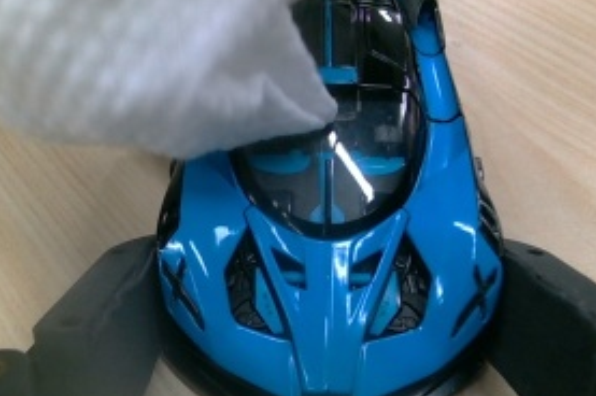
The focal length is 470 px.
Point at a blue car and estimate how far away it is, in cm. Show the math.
Location: (328, 233)
Endpoints: (159, 218), (488, 196)
Size in pixels = √((488 - 159)² + (218 - 196)²) = 330 px
Real size ≈ 5.9 cm
Depth = focal length × real size / size in pixels = 470 × 5.9 / 330 = 8.4 cm
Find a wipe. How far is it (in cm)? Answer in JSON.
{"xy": [164, 67], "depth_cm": 6.8}
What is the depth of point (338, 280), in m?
0.077
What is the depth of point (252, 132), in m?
0.074
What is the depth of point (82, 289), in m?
0.069
